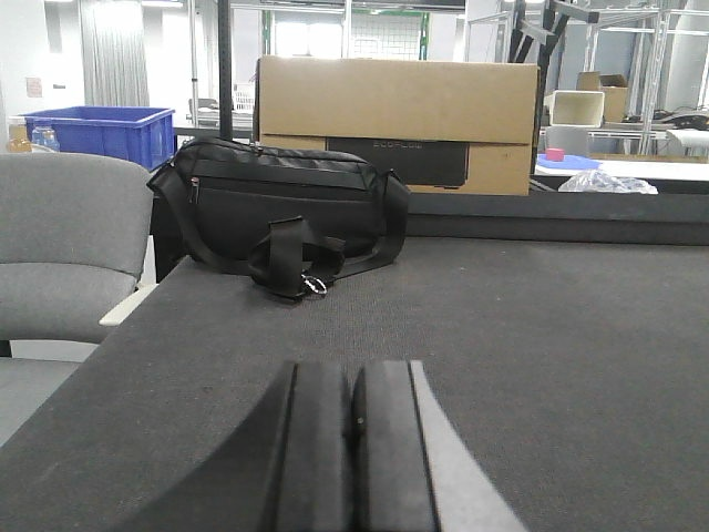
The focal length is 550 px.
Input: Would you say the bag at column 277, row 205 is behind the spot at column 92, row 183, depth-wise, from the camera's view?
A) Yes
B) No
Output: B)
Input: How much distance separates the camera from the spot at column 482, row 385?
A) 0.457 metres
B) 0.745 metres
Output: A)
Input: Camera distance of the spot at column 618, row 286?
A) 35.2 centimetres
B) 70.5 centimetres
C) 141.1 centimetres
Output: B)
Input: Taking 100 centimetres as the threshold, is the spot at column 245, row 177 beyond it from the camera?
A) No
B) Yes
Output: A)
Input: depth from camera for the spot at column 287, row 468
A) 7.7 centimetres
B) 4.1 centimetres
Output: A)
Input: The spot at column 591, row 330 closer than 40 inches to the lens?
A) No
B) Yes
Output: B)
